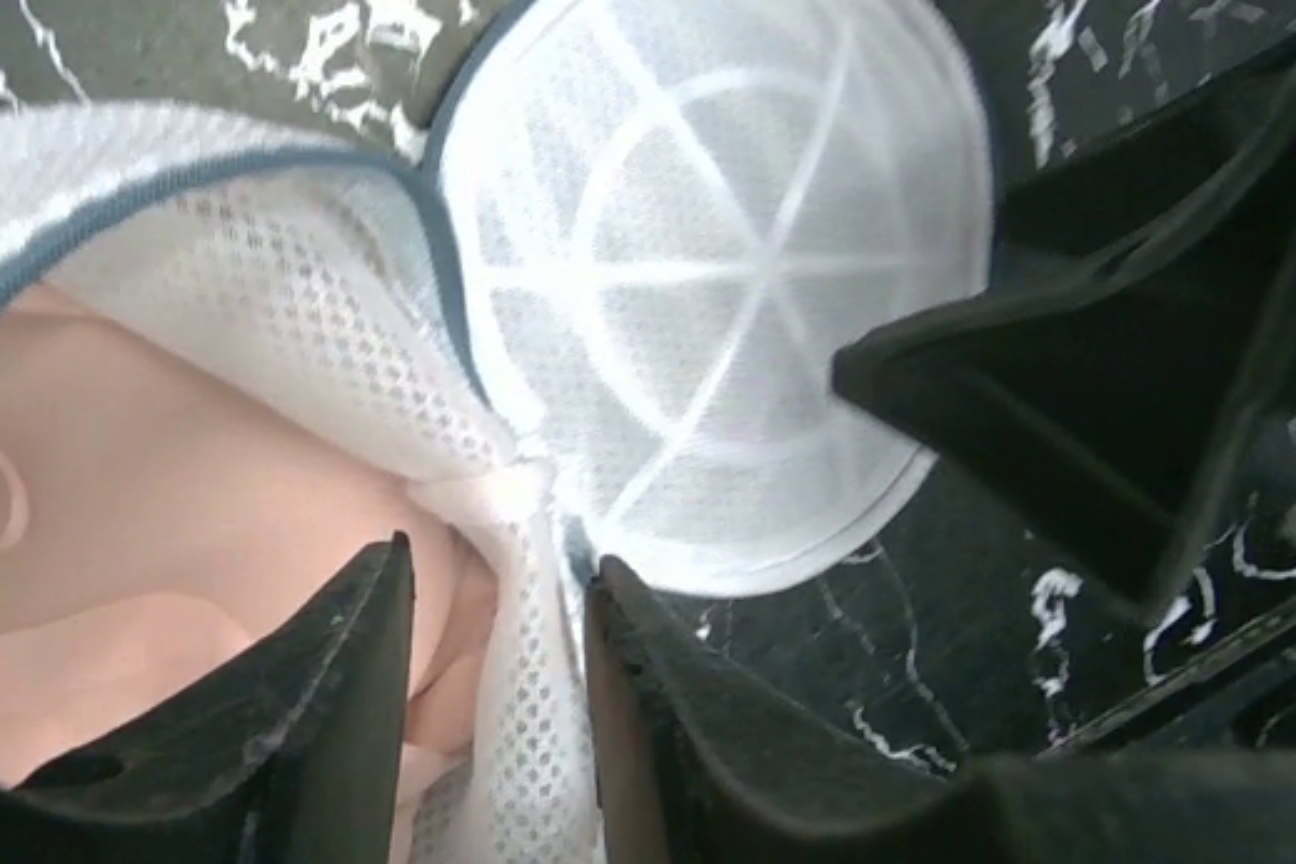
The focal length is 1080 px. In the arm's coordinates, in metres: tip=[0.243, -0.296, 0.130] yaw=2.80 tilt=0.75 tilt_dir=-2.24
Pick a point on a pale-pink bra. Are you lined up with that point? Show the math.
Pale-pink bra: pixel (91, 508)
Spot straight below the gripper: (422, 499)
Gap right in the picture ≈ -0.060 m
Gap up in the picture ≈ -0.004 m
Picture right, in the arm's axes = (cos(yaw), sin(yaw)) = (cos(2.80), sin(2.80)) = (-0.942, 0.335)
Picture up, in the arm's axes = (-sin(yaw), cos(yaw)) = (-0.335, -0.942)
Move = gap right × picture right + gap up × picture up = -0.060 × (-0.942, 0.335) + (-0.004) × (-0.335, -0.942) = (0.058, -0.016) m
Target = tip + move = (0.243, -0.296) + (0.058, -0.016) = (0.301, -0.312) m
Distance to move = √(0.058² + (-0.016)²) = 0.060 m
Lined up (within 0.02 m)? 0.060 ≥ 0.02, so no
